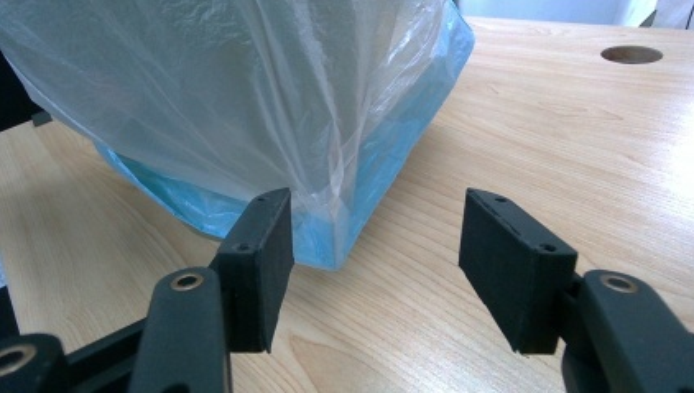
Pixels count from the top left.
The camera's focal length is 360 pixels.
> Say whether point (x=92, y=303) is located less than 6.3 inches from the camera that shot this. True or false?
False
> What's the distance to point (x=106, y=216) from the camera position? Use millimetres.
279 millimetres
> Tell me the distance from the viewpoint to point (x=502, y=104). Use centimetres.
31.6 centimetres
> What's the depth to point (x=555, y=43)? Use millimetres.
403 millimetres
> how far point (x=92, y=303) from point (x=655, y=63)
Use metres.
0.494 metres
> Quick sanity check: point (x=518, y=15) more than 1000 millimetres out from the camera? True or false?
True
